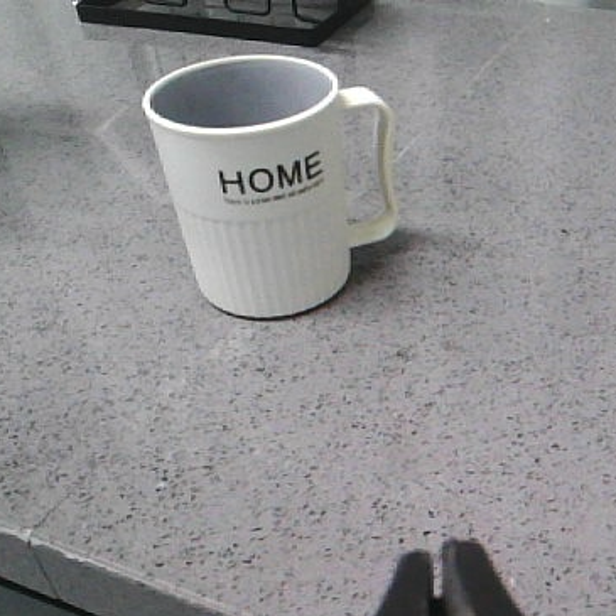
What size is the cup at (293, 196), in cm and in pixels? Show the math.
True span ≈ 11.6 cm
Endpoints: (250, 56), (326, 299)
Apparent span = √((326 − 250)² + (299 − 56)²) = 255 px
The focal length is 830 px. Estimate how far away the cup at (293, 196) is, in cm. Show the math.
Depth = focal length × true span / apparent span = 830 × 11.6 / 255 = 37.8 cm
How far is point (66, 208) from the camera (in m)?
0.475
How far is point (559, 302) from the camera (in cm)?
40.2
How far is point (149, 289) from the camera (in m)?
0.415
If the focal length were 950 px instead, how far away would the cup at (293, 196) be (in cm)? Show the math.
Depth = focal length × true span / apparent span = 950 × 11.6 / 255 = 43.2 cm
